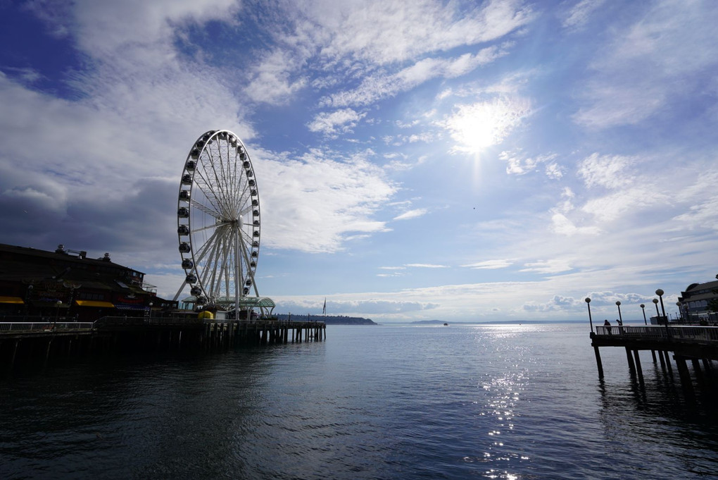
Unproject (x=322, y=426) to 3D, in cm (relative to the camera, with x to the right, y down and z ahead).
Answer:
(-186, 936, 1834)

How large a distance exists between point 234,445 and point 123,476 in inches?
164

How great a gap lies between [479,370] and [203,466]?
33.5 meters

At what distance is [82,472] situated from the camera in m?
12.5

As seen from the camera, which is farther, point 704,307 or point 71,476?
point 704,307

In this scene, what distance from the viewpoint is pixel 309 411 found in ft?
69.5

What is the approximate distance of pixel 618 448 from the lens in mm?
15328

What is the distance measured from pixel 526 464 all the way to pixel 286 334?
66.4 metres

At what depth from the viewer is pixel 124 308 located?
5703 cm

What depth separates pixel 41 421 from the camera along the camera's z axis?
1766 cm

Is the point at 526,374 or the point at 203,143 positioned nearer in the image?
the point at 526,374

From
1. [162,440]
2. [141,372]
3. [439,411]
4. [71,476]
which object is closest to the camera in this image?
[71,476]

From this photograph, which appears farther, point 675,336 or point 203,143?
point 203,143

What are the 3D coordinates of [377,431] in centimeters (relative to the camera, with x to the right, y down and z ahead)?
(91, 932, 1778)

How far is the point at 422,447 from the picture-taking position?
1561 centimetres

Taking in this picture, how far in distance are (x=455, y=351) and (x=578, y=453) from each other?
5463 centimetres

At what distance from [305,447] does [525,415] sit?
13.0 metres

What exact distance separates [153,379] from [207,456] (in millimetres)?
18819

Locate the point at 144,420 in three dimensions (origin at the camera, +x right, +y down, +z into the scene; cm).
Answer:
(-1084, 911, 1841)

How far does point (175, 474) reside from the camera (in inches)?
493

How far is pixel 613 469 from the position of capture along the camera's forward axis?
13.3m

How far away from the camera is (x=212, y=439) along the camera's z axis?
52.5ft

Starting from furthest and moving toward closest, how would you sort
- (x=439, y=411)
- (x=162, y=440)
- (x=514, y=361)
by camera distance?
1. (x=514, y=361)
2. (x=439, y=411)
3. (x=162, y=440)
